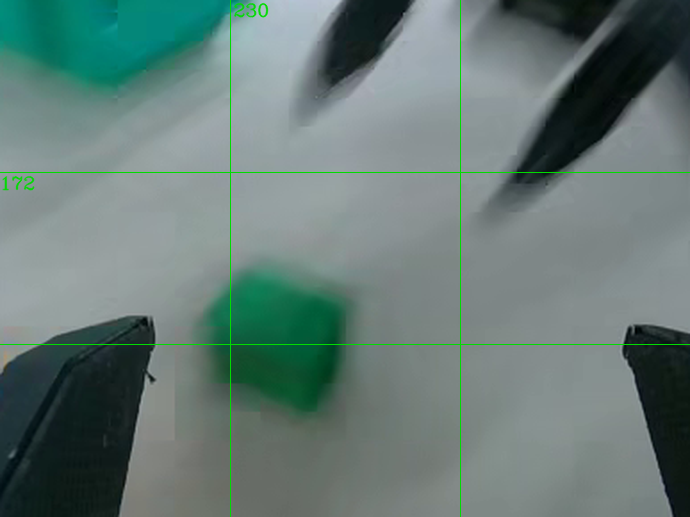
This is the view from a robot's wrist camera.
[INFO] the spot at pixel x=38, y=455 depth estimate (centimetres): 6.4
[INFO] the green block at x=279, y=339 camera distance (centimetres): 22.3
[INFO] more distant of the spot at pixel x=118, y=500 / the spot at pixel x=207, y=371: spot at pixel x=207, y=371
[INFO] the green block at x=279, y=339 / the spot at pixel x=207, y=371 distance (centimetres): 3.0
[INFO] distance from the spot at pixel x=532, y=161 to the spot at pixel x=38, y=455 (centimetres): 14.4
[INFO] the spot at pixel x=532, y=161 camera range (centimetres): 17.9
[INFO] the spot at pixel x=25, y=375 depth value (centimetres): 7.4
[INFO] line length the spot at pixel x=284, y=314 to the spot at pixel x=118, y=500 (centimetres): 14.7
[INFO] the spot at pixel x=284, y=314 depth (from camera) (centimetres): 23.2
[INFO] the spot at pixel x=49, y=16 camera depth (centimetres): 39.5
